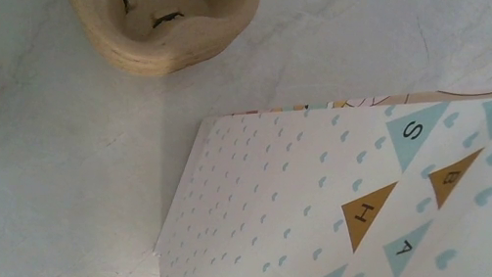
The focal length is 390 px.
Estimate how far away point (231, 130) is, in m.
0.210
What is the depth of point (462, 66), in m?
0.378
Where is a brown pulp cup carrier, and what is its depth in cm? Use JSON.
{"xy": [160, 6], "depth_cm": 24.6}
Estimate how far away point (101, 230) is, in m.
0.280
